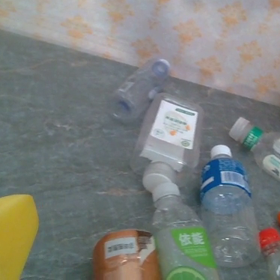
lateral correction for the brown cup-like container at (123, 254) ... 51mm to the left
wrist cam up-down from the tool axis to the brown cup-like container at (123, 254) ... 156mm down
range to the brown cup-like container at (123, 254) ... 252mm
